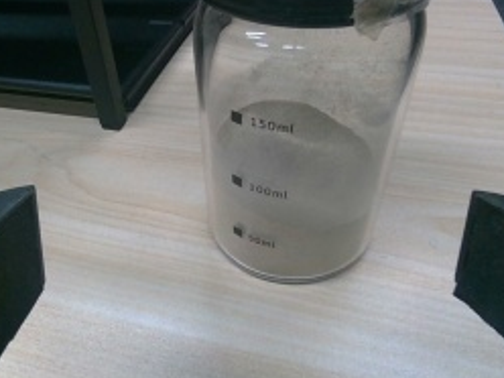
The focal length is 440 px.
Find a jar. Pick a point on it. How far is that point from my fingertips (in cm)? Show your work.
Where the fingertips would meet: at (243, 206), depth ≈ 11.2 cm
Jar: at (307, 133), depth ≈ 14.2 cm
Ahead = object depth − fingertip depth = 14.2 − 11.2 = 3.0 cm
Right of the fingertips ≈ 2.3 cm
Down from the fingertips ≈ -2.1 cm
Total distance = √(ahead² + right² + down²) = √(3.0² + 2.3² + (-2.1)²) = 4.3 cm
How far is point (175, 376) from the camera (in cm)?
15.9
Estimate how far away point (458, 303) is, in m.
0.176
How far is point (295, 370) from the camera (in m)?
0.159
